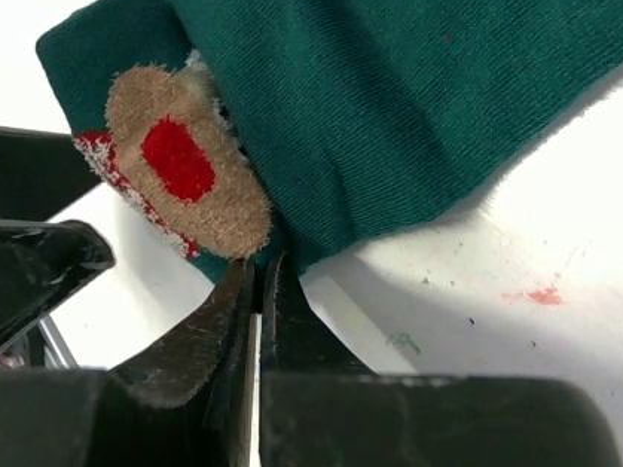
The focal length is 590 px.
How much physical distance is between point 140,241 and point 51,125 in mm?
97

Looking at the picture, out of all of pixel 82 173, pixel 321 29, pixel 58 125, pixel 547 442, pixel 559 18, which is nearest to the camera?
pixel 547 442

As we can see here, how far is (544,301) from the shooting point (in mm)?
112

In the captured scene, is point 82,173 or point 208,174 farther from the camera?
point 82,173

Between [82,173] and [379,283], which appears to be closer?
[379,283]

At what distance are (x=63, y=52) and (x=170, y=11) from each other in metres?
0.028

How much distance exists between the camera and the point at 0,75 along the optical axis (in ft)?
1.099

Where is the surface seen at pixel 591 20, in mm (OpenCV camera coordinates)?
(42, -32, 88)

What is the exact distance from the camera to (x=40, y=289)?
0.457 ft

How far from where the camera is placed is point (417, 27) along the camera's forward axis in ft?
0.356

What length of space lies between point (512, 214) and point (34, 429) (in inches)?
3.80

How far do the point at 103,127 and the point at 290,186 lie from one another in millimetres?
49

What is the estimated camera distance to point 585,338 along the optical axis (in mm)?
108

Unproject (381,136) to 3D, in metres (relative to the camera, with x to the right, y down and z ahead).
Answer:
(0.014, -0.019, 0.115)

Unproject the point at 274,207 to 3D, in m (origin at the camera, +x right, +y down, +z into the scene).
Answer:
(-0.009, -0.006, 0.141)

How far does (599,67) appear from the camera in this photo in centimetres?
8.9

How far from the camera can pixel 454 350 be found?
131 mm

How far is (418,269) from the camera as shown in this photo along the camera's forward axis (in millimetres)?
133

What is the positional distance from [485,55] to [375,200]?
37 millimetres

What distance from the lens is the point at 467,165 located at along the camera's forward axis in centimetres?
11.1

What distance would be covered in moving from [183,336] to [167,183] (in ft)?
0.187

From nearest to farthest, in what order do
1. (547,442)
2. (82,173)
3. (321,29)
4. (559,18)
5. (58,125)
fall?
(547,442)
(559,18)
(321,29)
(82,173)
(58,125)

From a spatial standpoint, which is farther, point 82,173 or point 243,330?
point 82,173
